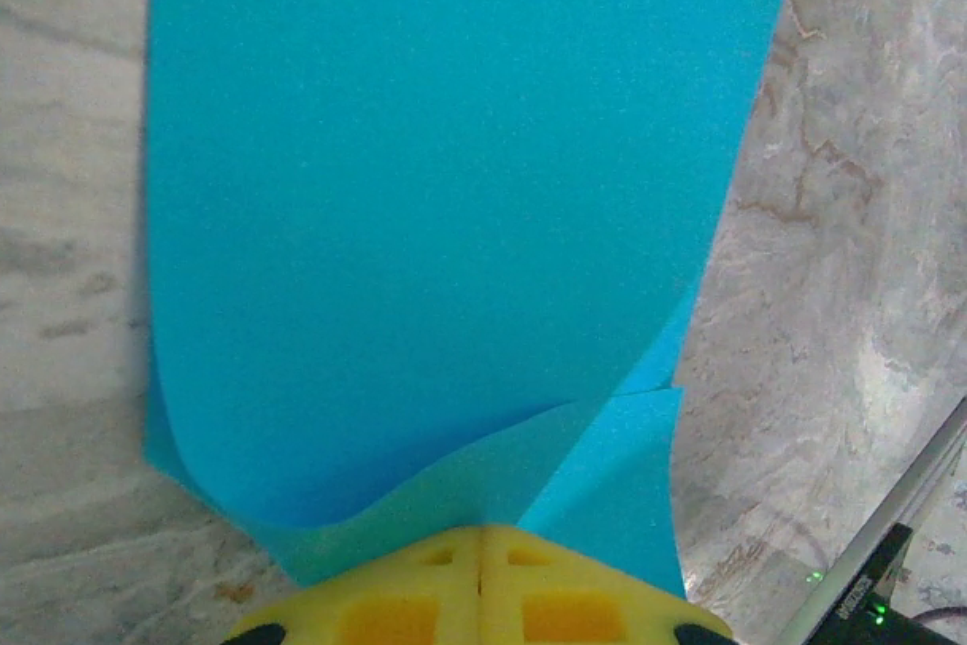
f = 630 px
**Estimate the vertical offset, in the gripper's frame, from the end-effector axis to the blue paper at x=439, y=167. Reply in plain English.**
In the tool frame, the up-or-down offset from the tool line to the blue paper at x=439, y=167 is 5.8cm up.

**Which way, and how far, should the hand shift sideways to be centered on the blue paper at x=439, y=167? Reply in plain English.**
The left/right displacement of the blue paper at x=439, y=167 relative to the tool tip is 0.4cm left.

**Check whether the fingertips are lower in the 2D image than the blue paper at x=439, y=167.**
Yes.

